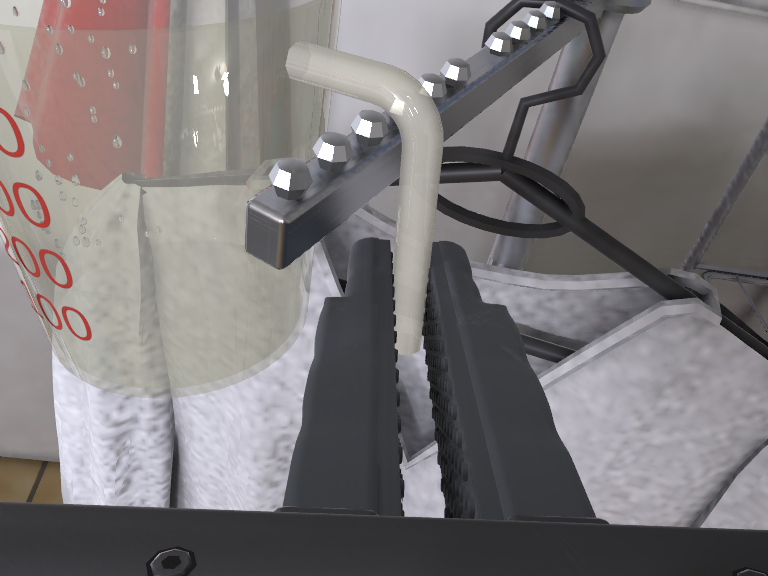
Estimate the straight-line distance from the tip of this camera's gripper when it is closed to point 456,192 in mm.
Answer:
961

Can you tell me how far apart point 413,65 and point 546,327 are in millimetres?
697

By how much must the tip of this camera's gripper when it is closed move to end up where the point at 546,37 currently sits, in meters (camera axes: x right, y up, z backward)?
(0.055, 0.092, -0.061)

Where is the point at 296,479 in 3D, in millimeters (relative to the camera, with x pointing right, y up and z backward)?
(-12, -27, -100)

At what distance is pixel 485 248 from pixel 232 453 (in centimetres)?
81.4

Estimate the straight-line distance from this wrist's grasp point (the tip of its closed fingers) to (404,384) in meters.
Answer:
0.278

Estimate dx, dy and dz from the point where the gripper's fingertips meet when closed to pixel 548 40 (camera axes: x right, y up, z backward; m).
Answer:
(0.057, 0.093, -0.065)

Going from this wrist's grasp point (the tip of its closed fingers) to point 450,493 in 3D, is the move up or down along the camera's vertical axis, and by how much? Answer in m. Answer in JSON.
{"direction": "down", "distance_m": 0.039}

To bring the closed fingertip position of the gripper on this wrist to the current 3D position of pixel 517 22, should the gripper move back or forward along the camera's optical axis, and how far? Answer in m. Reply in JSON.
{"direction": "forward", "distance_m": 0.044}

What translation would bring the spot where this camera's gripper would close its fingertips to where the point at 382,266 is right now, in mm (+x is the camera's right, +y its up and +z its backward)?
(-7, 3, 26)

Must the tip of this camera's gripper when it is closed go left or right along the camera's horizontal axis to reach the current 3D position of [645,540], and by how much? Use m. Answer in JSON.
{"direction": "right", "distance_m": 0.022}

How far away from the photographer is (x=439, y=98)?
206mm

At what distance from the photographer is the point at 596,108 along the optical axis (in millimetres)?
1054

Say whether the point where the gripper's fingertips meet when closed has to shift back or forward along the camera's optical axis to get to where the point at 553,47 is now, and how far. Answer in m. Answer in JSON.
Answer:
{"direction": "forward", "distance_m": 0.077}

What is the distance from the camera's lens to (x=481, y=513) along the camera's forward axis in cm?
9.6

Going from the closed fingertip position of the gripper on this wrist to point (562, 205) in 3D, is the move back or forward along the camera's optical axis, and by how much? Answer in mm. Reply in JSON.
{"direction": "forward", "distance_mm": 126}

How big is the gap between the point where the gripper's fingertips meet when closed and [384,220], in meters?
0.176

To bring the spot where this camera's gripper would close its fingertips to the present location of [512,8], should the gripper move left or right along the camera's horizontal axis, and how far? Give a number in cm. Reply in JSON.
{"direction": "right", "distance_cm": 4.5}

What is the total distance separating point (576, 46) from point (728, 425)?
21.2cm

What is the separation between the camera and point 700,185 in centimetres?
114.3
